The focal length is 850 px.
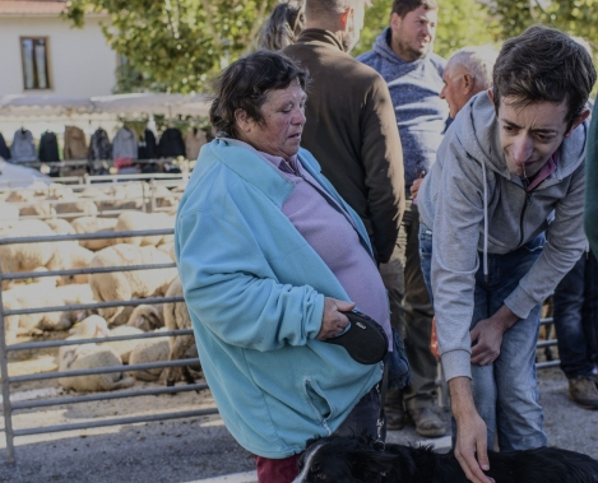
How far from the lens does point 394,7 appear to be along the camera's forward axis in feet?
17.3

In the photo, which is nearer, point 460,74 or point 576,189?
point 576,189

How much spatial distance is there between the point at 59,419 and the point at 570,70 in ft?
13.9

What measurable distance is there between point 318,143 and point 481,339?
1585 millimetres

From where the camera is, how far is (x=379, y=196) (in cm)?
414

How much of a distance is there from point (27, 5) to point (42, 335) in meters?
27.7

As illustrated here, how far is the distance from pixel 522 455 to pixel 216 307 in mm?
1113

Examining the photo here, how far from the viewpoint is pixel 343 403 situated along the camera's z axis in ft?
9.03

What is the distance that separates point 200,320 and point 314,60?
6.11 feet

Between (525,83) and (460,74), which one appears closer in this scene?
(525,83)

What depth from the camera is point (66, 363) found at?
6.50 meters

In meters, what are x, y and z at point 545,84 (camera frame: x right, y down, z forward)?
(0.69, -0.44, 2.40)

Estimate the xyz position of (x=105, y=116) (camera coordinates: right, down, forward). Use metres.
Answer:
(-8.01, -5.16, 35.12)

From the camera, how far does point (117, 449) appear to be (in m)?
4.95

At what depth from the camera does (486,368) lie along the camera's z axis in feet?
9.56

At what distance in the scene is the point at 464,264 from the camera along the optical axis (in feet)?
9.08

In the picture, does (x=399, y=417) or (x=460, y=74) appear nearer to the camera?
(x=460, y=74)

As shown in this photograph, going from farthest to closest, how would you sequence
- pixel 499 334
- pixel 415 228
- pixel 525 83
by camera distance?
pixel 415 228, pixel 499 334, pixel 525 83

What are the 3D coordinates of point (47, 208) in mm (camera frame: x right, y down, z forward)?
(-3244, -428, 10941)

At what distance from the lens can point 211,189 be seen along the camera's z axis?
2.60 meters

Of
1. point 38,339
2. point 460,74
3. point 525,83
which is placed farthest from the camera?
point 38,339

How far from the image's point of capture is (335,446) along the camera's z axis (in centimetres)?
258

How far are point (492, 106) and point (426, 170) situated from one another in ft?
7.74
